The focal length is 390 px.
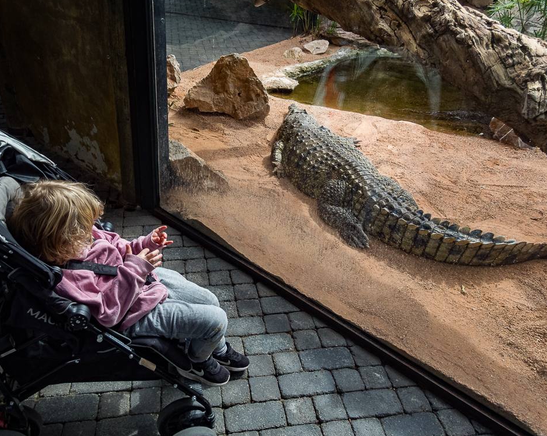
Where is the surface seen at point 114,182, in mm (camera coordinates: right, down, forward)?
(-1479, -329, 3681)

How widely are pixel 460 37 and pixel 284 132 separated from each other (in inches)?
97.1

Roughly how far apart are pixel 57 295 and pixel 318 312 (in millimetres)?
1778

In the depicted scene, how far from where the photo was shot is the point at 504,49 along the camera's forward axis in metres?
1.76

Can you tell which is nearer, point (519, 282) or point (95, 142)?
point (519, 282)

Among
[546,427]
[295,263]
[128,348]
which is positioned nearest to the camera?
[128,348]

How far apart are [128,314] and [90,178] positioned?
264 cm

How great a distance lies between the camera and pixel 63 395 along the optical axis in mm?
2213

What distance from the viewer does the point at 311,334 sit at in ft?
8.93

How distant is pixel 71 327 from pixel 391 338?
6.34 ft

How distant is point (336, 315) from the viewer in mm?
2796

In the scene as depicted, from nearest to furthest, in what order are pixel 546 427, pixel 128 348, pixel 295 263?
pixel 128 348 < pixel 546 427 < pixel 295 263

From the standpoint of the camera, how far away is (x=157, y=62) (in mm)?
2963

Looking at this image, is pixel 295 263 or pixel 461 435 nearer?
pixel 461 435

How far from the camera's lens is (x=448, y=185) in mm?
2405

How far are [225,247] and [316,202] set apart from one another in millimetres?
860

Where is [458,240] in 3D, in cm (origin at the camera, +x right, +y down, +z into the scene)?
(118, 15, 250)

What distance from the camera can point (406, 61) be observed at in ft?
6.64

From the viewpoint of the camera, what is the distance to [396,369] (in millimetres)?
2559

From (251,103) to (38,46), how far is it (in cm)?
198

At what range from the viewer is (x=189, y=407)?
1887 mm

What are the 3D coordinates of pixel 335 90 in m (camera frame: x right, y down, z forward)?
(0.44, -0.89, 2.74)

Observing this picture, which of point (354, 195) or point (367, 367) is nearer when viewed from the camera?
point (367, 367)
